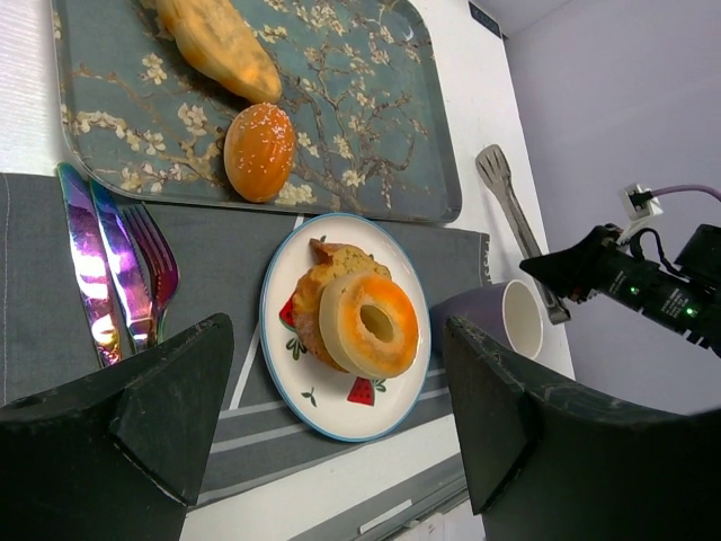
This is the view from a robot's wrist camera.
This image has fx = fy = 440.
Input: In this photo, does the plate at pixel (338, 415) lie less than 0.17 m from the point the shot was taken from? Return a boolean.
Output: False
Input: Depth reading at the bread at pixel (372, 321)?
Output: Close to 0.36 m.
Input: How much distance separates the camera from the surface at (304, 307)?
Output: Looks like 0.36 m.
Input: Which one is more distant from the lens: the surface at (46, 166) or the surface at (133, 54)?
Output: The surface at (133, 54) is further away.
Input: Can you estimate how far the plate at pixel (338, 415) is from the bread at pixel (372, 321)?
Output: Around 0.09 m.
